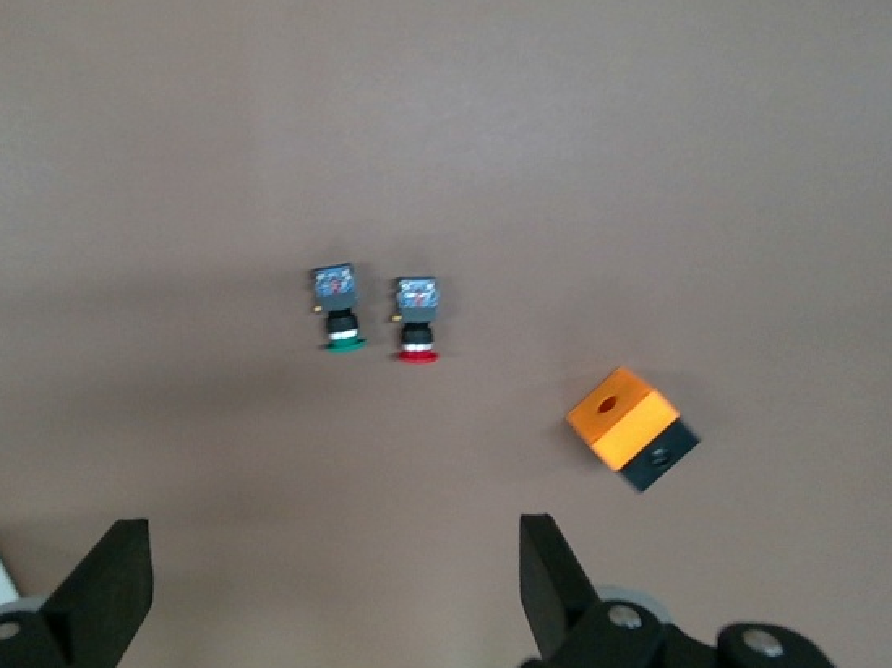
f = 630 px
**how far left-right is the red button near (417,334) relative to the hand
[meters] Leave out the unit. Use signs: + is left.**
-0.051

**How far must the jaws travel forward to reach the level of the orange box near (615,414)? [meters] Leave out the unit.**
0.372

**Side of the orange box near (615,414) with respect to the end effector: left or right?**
right

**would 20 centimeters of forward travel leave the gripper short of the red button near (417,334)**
Yes

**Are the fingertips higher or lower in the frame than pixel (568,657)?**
Higher

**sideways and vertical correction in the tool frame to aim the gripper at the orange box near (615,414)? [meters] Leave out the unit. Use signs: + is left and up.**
-0.222, -0.084

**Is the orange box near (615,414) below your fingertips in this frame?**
No

